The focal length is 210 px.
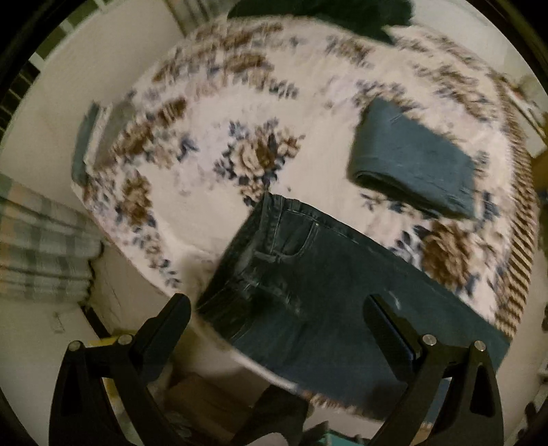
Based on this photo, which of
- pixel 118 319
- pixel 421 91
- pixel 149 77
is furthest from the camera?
pixel 118 319

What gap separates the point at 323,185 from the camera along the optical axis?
38.6 centimetres

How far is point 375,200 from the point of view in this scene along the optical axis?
0.356m

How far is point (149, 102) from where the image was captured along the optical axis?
570mm

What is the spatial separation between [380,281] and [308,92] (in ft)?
1.511

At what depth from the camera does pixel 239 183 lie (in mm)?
427

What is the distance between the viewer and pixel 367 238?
0.345m

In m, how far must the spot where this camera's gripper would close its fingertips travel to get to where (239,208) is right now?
0.309

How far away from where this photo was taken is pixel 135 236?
43.7 centimetres

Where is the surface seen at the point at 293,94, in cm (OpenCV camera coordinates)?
(5.1, -35.1, 44.1)

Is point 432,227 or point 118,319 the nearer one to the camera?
point 432,227

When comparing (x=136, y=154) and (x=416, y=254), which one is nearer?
(x=416, y=254)

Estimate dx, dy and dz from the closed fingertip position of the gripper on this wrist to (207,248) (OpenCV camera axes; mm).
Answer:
(-138, -3, 296)

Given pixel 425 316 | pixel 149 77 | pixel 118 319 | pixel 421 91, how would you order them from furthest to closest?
1. pixel 118 319
2. pixel 149 77
3. pixel 421 91
4. pixel 425 316

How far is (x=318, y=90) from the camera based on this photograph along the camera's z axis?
1.407ft

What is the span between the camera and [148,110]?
55.6 centimetres

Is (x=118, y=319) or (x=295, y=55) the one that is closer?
(x=295, y=55)

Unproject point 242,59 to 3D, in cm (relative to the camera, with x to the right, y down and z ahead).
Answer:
(-10.3, -58.9, 51.9)

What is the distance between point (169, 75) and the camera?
0.598m

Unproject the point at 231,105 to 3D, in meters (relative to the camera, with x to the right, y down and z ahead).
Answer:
(-0.111, -0.343, 0.477)

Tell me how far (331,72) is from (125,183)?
672 mm

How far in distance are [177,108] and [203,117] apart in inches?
5.61

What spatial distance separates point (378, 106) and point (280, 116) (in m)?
0.230

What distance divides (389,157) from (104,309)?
65.43 inches

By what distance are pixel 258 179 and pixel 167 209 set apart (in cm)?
22.9

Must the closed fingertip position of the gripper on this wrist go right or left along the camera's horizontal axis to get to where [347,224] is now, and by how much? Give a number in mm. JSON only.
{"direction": "right", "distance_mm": 137}

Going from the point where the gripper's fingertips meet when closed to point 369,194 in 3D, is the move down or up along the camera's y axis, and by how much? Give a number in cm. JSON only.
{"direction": "up", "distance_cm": 10.9}
